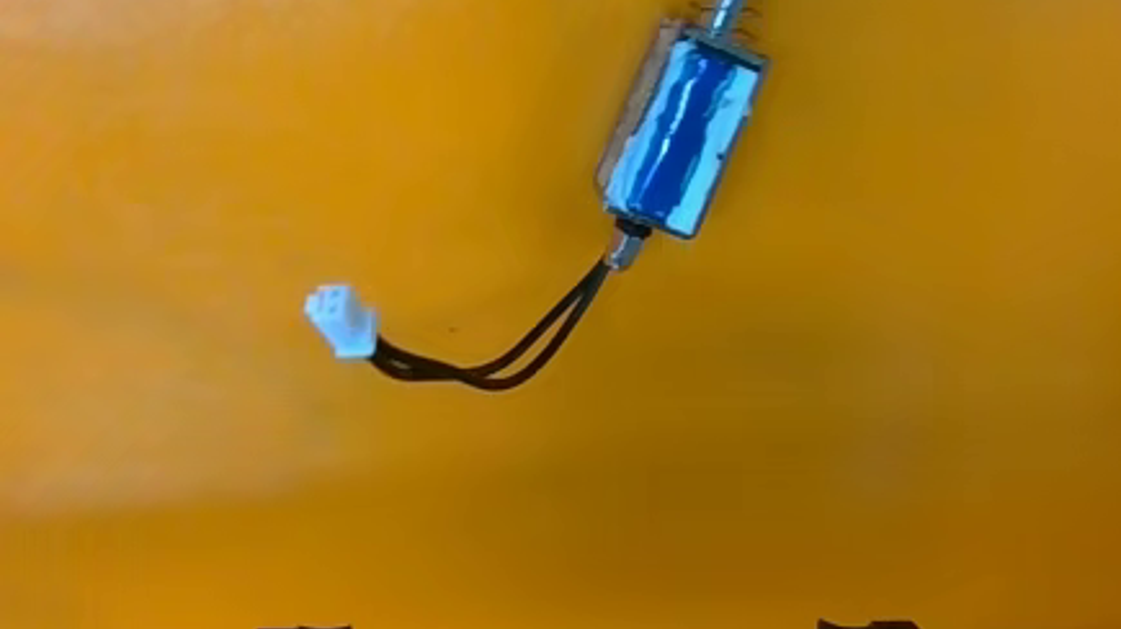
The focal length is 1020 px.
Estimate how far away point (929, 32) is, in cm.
16.5
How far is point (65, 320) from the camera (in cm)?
16.1
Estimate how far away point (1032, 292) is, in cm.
18.1
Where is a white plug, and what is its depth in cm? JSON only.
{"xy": [336, 315], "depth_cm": 16.4}
